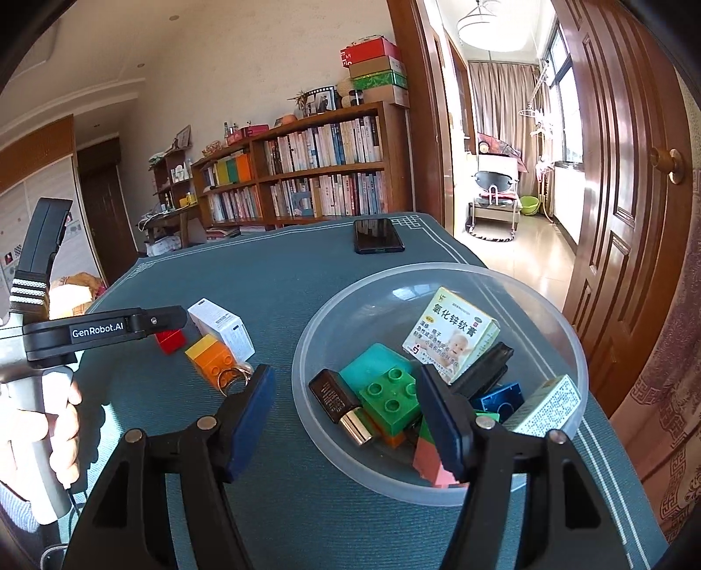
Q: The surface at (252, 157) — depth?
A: Approximately 130.0 cm.
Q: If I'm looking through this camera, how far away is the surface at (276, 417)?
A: Roughly 18.7 cm from the viewpoint.
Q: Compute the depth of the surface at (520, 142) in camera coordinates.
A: That's 317.6 cm.
